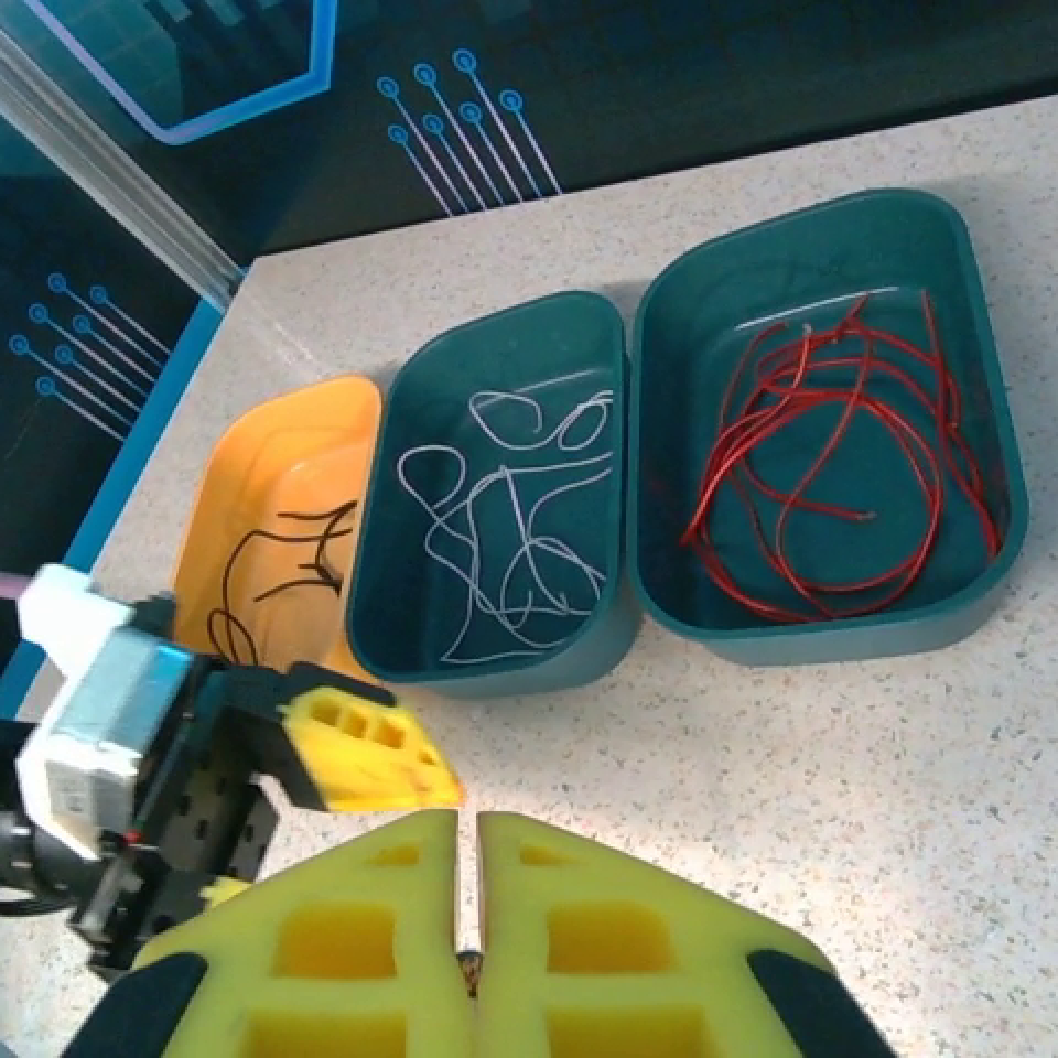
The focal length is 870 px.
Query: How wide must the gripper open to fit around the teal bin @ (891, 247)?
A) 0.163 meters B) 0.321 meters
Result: A
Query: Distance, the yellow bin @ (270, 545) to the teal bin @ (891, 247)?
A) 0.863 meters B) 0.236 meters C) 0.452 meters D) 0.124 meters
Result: C
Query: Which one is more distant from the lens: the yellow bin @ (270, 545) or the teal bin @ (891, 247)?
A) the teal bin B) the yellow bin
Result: B
